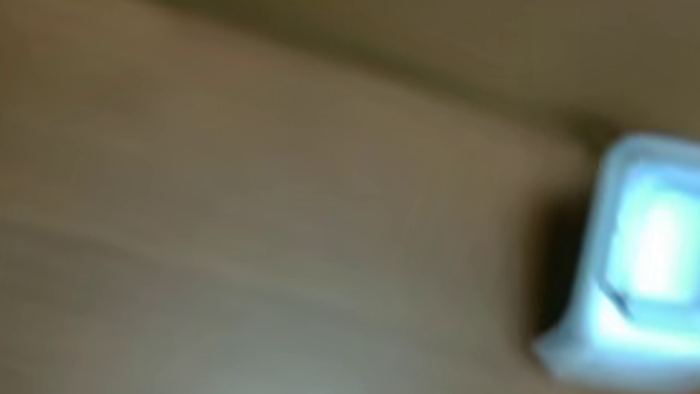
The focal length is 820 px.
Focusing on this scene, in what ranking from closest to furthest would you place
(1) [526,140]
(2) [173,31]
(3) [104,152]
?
(3) [104,152] < (2) [173,31] < (1) [526,140]

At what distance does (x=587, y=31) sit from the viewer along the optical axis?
50.9 centimetres

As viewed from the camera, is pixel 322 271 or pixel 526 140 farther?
pixel 526 140

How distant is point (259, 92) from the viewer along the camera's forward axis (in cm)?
53.4

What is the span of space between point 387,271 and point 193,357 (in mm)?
135

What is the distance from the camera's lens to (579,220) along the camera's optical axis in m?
0.58

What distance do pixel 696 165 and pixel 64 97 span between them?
0.37m

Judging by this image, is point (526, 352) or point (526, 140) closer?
point (526, 352)

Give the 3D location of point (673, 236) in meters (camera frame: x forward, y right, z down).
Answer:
(0.496, 0.176, 0.024)

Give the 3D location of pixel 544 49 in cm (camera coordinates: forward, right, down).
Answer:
(52.8, 11.1, -8.5)

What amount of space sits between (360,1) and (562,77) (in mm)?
135

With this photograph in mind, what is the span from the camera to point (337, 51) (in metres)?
0.56

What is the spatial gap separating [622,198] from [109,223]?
0.29 meters

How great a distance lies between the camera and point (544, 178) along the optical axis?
582 millimetres

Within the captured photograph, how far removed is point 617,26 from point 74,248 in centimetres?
32.9

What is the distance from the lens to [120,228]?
47.4 centimetres

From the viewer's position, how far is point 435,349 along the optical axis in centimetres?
51.4

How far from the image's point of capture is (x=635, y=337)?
0.49 m

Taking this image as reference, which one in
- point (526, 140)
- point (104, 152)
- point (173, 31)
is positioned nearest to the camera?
point (104, 152)

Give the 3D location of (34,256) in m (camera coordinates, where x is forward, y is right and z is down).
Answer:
(0.451, -0.182, 0.033)

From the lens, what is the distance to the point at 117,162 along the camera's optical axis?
48.7 centimetres

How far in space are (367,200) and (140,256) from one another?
0.490 ft
